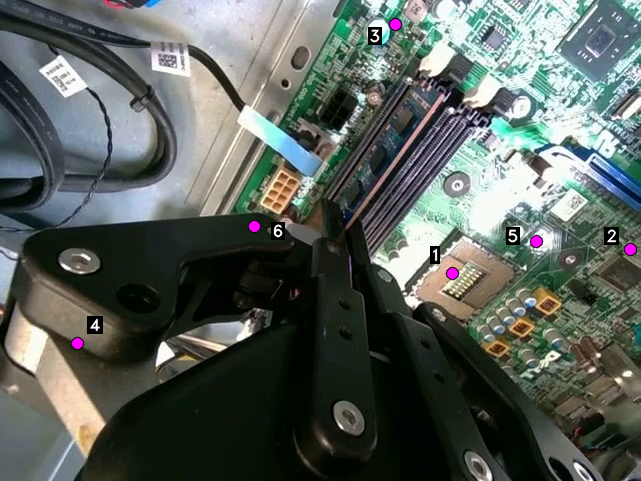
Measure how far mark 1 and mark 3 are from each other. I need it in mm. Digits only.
116
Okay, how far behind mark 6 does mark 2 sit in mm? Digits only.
83
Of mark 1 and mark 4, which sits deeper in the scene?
mark 1
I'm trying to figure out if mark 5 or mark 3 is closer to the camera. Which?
mark 3
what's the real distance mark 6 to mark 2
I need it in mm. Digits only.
190
